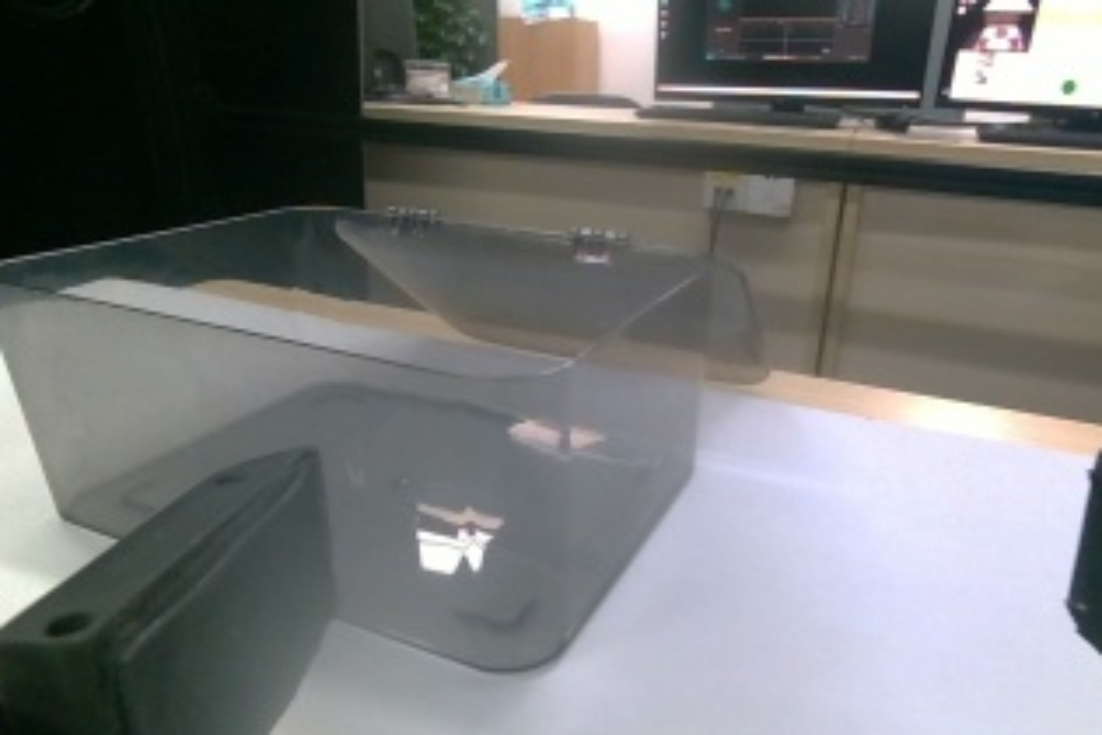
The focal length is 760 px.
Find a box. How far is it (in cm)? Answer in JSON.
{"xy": [271, 309], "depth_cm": 38.8}
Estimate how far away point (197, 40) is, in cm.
133.1
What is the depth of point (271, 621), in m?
0.076
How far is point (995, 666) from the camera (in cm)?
24.1
